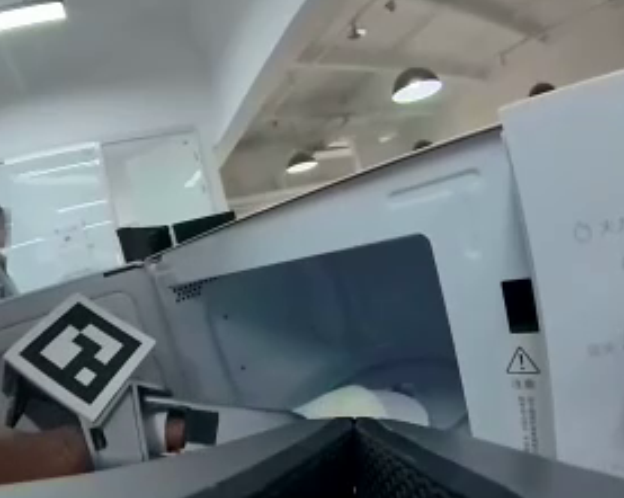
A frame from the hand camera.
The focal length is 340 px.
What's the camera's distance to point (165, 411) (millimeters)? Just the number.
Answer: 187
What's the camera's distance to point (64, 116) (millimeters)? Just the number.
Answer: 2771
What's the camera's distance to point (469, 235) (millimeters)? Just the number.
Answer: 122
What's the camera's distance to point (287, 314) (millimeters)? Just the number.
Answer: 463
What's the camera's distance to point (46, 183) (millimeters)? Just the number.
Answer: 2730
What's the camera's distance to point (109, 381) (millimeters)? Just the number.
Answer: 173
